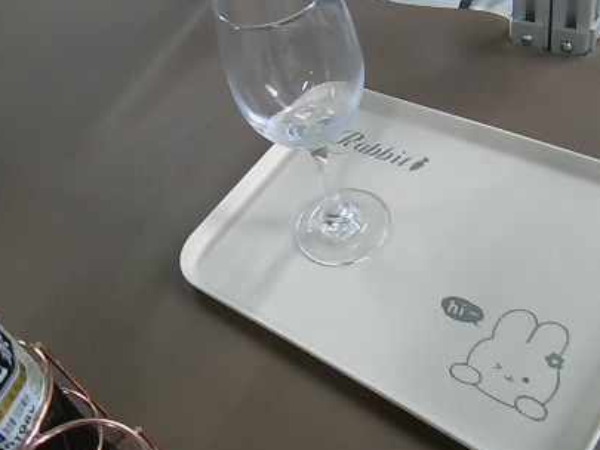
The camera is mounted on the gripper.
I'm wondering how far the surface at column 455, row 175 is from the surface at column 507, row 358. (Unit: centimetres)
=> They're about 15.3 cm apart.
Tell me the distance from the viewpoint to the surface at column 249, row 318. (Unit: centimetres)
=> It's 47.1 cm away.
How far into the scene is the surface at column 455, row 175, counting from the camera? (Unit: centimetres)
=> 50.6 cm.
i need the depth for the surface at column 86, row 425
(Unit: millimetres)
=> It's about 361 mm away.
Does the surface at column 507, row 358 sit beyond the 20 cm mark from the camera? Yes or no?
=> Yes.
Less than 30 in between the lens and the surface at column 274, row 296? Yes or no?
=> Yes.
